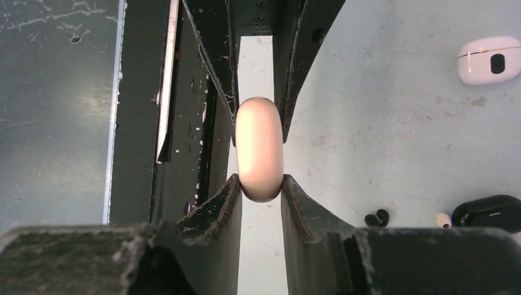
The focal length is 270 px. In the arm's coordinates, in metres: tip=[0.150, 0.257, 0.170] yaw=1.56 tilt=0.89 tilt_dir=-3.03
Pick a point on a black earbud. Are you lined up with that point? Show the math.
Black earbud: at (378, 221)
Spot straight below the gripper: (261, 179)
Error right in the picture ≈ 0.106 m
Error up in the picture ≈ -0.066 m
Picture right, in the arm's axes = (cos(yaw), sin(yaw)) = (cos(1.56), sin(1.56)) = (0.011, 1.000)
Picture up, in the arm's axes = (-sin(yaw), cos(yaw)) = (-1.000, 0.011)
Move = error right * picture right + error up * picture up = 0.106 * (0.011, 1.000) + (-0.066) * (-1.000, 0.011) = (0.067, 0.105) m
New position = tip + move = (0.150, 0.257) + (0.067, 0.105) = (0.217, 0.362) m
Distance to move = sqrt(0.067^2 + 0.105^2) = 0.125 m
Lined up (within 0.02 m)? 0.125 >= 0.02, so no
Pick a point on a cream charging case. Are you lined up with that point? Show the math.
Cream charging case: at (489, 56)
Spot straight below the gripper: (261, 179)
Error right in the picture ≈ 0.202 m
Error up in the picture ≈ 0.103 m
Picture right, in the arm's axes = (cos(yaw), sin(yaw)) = (cos(1.56), sin(1.56)) = (0.011, 1.000)
Picture up, in the arm's axes = (-sin(yaw), cos(yaw)) = (-1.000, 0.011)
Move = error right * picture right + error up * picture up = 0.202 * (0.011, 1.000) + 0.103 * (-1.000, 0.011) = (-0.101, 0.203) m
New position = tip + move = (0.150, 0.257) + (-0.101, 0.203) = (0.049, 0.460) m
Distance to move = sqrt((-0.101)^2 + 0.203^2) = 0.227 m
Lined up (within 0.02 m)? 0.227 >= 0.02, so no
